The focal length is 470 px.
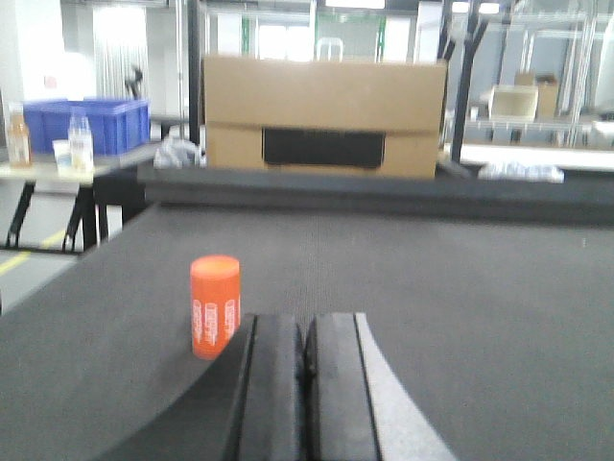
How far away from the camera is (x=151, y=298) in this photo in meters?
0.553

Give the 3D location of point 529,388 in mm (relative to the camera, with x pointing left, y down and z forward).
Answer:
(-198, 153, 413)

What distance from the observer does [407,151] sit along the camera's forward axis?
0.941 m

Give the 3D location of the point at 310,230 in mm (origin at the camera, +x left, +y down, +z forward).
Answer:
(-22, 37, 824)

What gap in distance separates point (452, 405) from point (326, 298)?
0.684ft

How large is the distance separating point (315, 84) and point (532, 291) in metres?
0.519

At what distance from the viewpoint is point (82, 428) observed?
0.346 meters

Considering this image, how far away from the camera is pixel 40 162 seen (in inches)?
59.46

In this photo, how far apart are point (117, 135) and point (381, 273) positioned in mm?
1183

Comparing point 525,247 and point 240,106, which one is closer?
point 525,247

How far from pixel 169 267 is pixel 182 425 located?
23.52 inches

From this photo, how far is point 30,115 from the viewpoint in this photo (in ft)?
4.953

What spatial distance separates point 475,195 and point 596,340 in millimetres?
451

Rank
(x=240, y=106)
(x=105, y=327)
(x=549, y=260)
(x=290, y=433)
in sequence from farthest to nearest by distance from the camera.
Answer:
(x=240, y=106), (x=549, y=260), (x=105, y=327), (x=290, y=433)

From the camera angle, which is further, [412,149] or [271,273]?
[412,149]

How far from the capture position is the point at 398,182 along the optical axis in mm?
917

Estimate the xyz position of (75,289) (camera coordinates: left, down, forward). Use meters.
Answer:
(0.267, 0.096, 0.576)

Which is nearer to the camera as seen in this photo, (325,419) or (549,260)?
(325,419)

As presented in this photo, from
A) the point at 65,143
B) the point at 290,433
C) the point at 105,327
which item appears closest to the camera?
the point at 290,433

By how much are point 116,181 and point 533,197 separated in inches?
41.44

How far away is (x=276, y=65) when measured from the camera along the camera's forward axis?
0.894 meters

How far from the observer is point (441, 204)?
0.927 meters

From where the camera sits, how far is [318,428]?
0.242 ft
